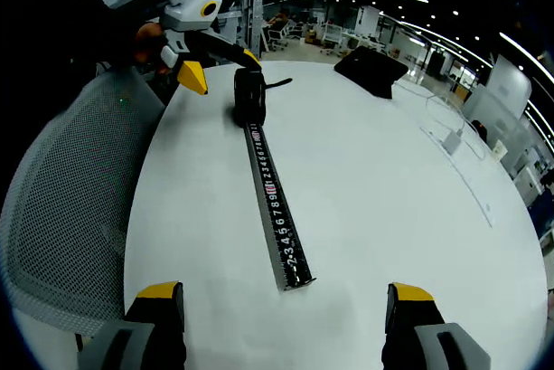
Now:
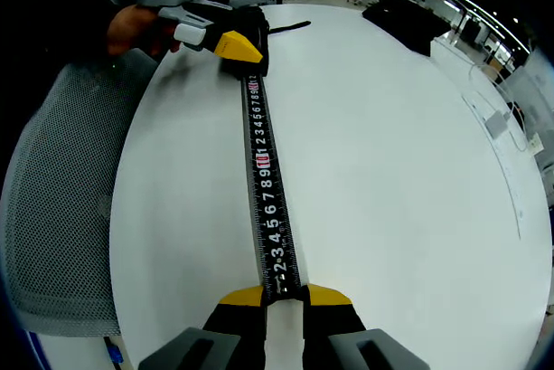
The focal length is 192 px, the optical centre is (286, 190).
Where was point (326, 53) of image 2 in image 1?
[307, 107]
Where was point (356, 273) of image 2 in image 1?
[349, 264]
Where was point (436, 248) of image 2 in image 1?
[411, 242]
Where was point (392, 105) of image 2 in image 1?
[360, 143]
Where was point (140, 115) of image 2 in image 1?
[152, 151]
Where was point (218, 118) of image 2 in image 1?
[227, 157]
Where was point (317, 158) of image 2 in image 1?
[308, 186]
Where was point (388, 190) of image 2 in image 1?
[363, 204]
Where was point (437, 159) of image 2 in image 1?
[401, 179]
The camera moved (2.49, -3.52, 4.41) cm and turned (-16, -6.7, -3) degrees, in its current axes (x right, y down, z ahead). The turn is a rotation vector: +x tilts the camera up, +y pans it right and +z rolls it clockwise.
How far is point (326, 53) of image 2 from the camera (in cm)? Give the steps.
Same point in image 1: (307, 107)
Lens distortion: too large to triangulate
Estimated depth ≈ 22.1 cm
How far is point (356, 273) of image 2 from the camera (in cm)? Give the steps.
Same point in image 1: (349, 264)
Lens distortion: too large to triangulate
Estimated depth ≈ 12.7 cm
